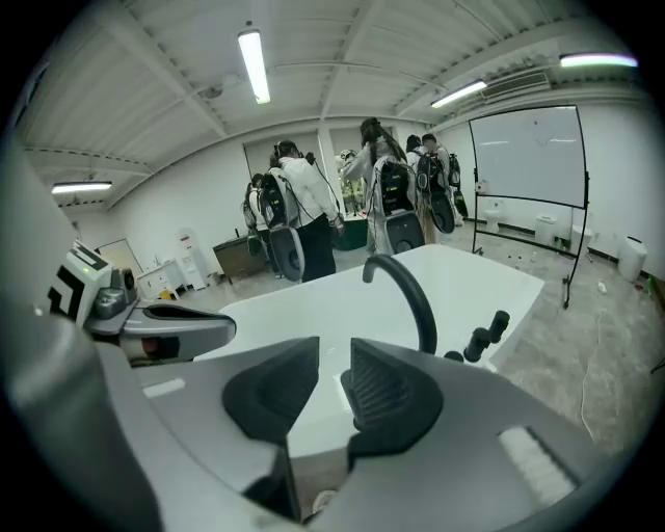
**Question:** Would point (x=210, y=195) be more than 160cm from the camera in this shot? Return JSON.
**Answer:** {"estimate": true}

**Question:** Camera distance of the faucet seen at (x=410, y=291) in cm? Return JSON.
**Answer:** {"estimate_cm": 18}

**Question:** How far apart, point to point, are the faucet seen at (x=410, y=291) and point (x=206, y=350) in cm? Return JSON.
**Answer:** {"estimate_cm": 22}

**Question:** What's the distance to point (x=206, y=350) from the camera position in cm? Return JSON.
**Answer:** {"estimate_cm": 10}

**Question:** Depth-wise, how much farther is point (x=224, y=255) than point (x=282, y=313) in cm? Return JSON.
**Answer:** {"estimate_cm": 160}

**Question:** Does point (x=392, y=190) fall at a range of less than 250cm from the camera? Return JSON.
**Answer:** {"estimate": true}

